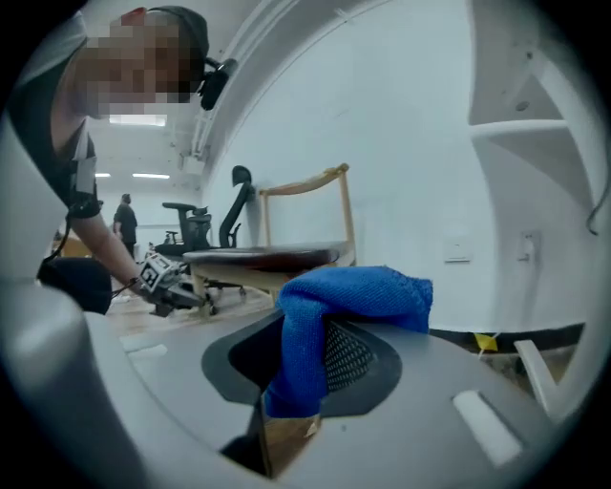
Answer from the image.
Q1. The cloth @ (x=344, y=297) is how far from the camera? Answer in millimeters. Roughly is fine. Write numbers in words.
A1. Seventy-nine millimetres.

Q2. Checking: how far is the point at (x=381, y=286) from my camera right now? Answer in millimeters. Roughly is fine. Write numbers in words.
A2. Seventy-eight millimetres.

Q3. From the cloth @ (x=344, y=297), how far is the point at (x=332, y=165)? Answer in millimeters. Roughly is fine. Write numbers in words.
A3. Seven hundred thirty millimetres.

